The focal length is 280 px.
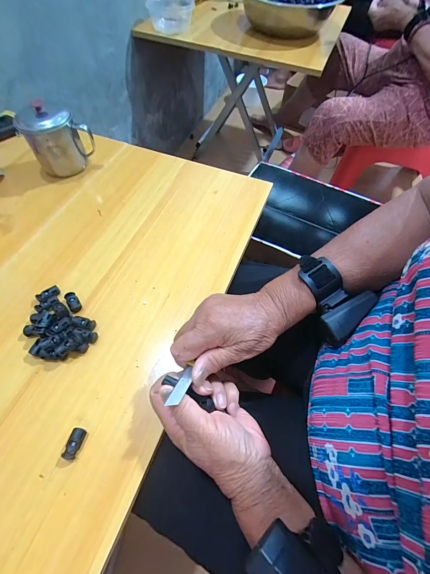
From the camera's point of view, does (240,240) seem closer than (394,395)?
No

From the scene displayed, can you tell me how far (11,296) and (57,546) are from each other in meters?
0.275

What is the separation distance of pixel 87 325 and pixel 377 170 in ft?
4.803

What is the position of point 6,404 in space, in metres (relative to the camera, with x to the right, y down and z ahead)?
(-0.223, 0.126, 0.302)

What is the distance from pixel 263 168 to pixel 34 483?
0.773 metres

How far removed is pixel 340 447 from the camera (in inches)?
8.71

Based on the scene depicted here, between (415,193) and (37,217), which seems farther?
(37,217)

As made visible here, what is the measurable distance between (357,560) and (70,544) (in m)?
0.236

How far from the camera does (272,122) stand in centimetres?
137.0

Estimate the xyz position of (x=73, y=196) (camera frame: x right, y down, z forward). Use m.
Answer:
(-0.232, -0.149, 0.460)

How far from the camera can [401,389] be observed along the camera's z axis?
0.644ft

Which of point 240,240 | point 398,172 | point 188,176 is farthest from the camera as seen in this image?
point 398,172

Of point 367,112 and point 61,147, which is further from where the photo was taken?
point 367,112

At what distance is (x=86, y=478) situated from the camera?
26.8 centimetres

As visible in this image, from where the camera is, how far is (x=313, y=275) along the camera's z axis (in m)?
0.288

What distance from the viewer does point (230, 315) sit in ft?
0.901

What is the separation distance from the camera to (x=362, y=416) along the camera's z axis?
218mm

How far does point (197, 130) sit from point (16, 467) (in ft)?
4.807

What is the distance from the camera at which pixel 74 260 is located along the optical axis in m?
0.390

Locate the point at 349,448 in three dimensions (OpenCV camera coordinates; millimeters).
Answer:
(106, 127, 215)

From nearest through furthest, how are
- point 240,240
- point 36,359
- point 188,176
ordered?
point 36,359, point 240,240, point 188,176

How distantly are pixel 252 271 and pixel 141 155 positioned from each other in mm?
310

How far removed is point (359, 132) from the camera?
0.820 m
